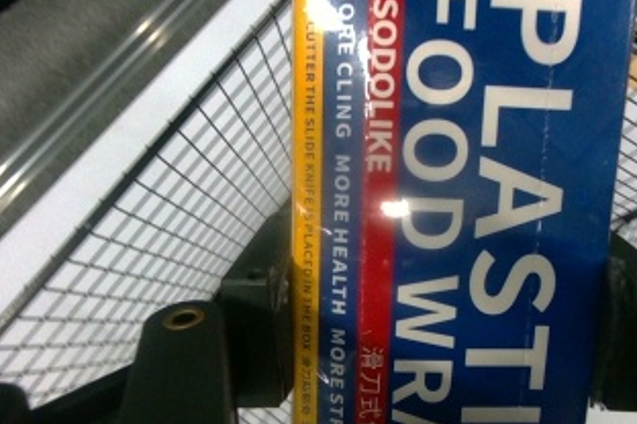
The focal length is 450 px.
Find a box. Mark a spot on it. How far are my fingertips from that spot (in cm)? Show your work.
Where the fingertips would meet: pixel (418, 243), depth ≈ 11.2 cm
Box: pixel (460, 70), depth ≈ 6.3 cm
Ahead = object depth − fingertip depth = 6.3 − 11.2 = -4.9 cm
Right of the fingertips ≈ 0.2 cm
Down from the fingertips ≈ -2.8 cm
Straight-line distance = √(ahead² + right² + down²) = √((-4.9)² + 0.2² + (-2.8)²) = 5.6 cm
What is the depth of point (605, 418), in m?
0.293
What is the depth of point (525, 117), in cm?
6.5
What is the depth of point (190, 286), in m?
0.304
